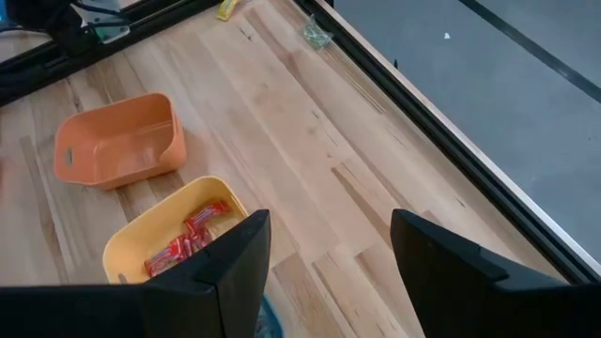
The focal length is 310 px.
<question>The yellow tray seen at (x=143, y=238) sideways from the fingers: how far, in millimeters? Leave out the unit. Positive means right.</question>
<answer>-207</answer>
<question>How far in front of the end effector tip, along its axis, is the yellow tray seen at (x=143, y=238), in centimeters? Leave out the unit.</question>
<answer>21.6</answer>
